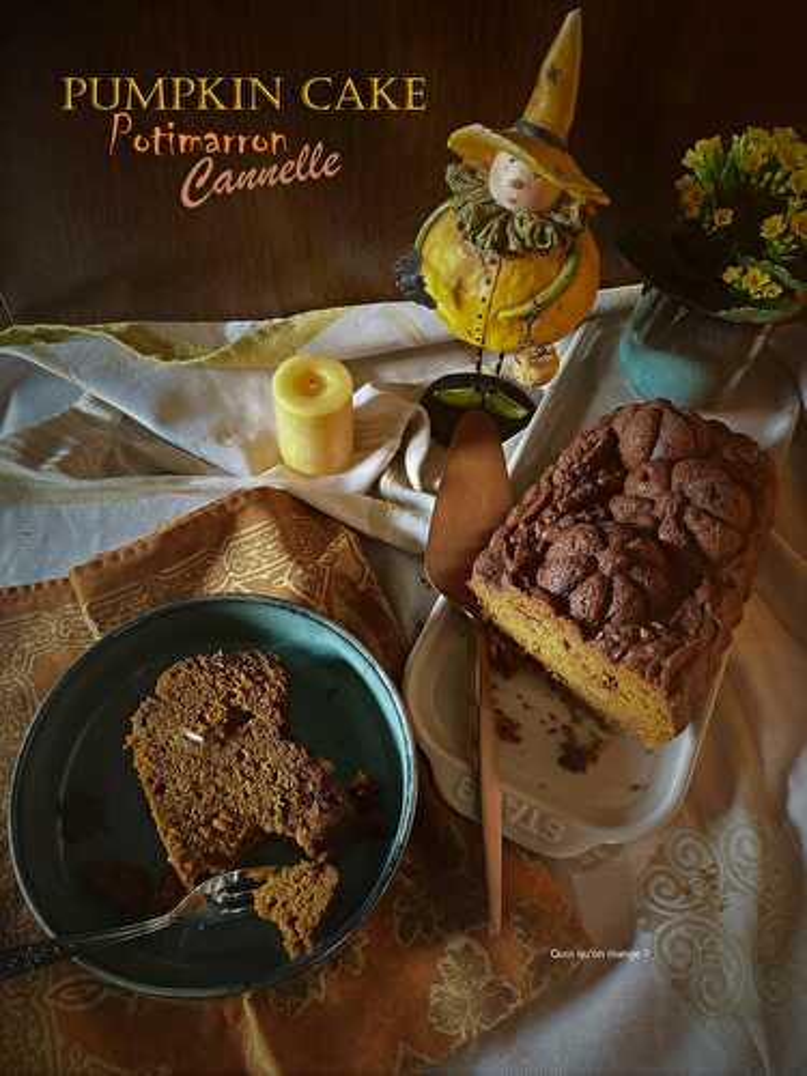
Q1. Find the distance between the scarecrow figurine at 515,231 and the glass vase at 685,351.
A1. 0.17 m

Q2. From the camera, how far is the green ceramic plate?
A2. 0.72 m

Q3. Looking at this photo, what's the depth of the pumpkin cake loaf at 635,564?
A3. 0.73 m

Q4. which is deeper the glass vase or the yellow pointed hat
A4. the glass vase

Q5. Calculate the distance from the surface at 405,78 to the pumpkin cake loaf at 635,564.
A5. 0.31 m

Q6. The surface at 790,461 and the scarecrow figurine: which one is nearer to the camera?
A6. the scarecrow figurine

